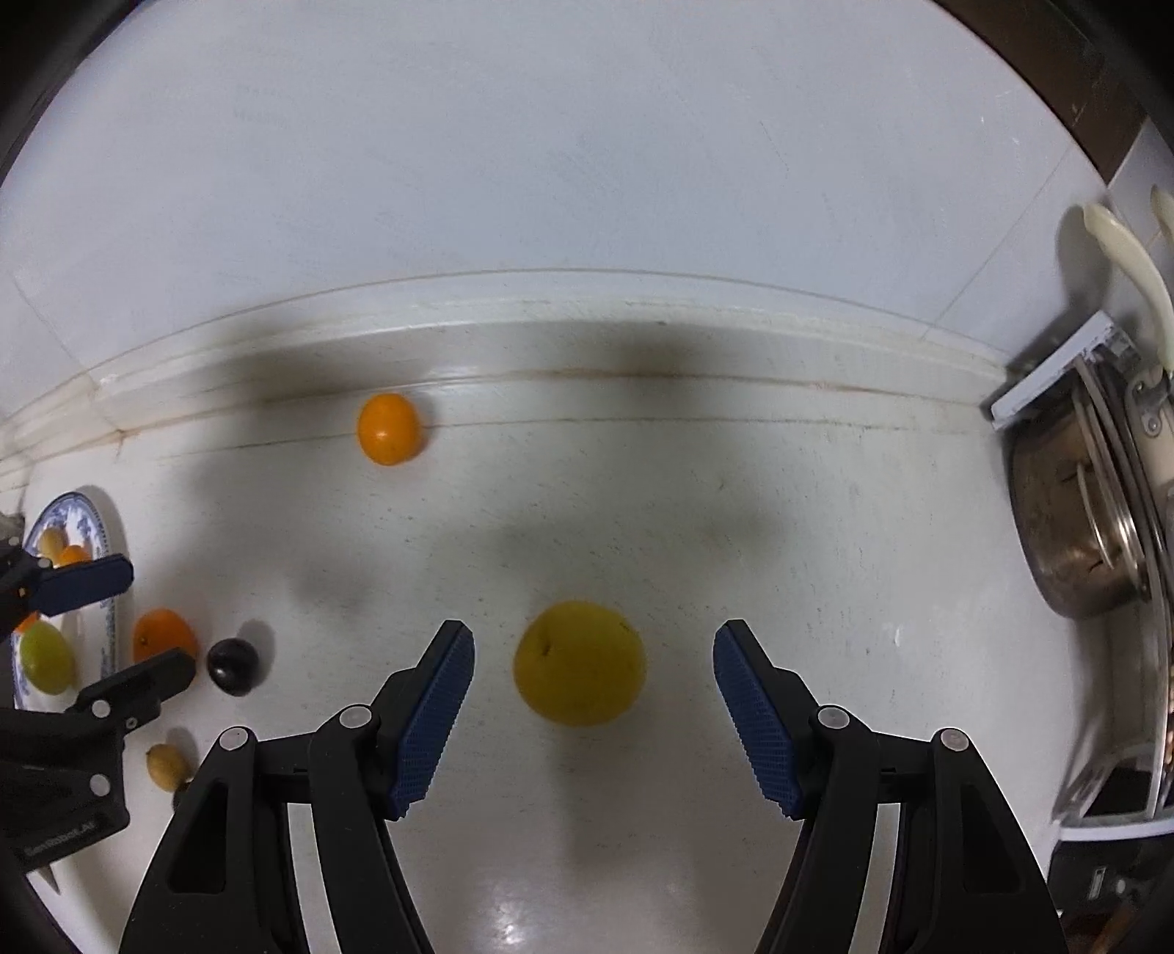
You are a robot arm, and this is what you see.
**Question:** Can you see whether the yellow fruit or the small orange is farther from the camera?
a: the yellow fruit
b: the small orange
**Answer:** b

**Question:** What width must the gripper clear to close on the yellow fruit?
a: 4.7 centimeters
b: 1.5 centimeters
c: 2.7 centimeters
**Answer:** a

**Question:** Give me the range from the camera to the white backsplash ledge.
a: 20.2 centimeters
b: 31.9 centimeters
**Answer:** a

